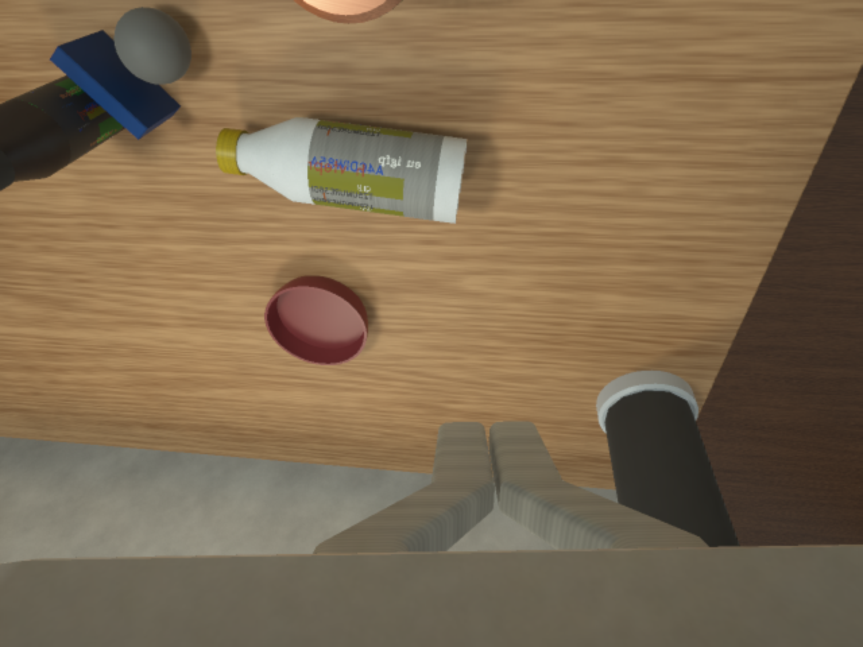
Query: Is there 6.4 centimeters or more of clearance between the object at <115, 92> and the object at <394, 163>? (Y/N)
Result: N
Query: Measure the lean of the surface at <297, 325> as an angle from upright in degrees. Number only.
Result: 90
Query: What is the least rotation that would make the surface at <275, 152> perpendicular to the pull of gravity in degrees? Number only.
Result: 39
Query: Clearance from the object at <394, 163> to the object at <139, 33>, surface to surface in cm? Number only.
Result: 3.8
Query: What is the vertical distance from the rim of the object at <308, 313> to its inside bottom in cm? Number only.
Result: 1.8
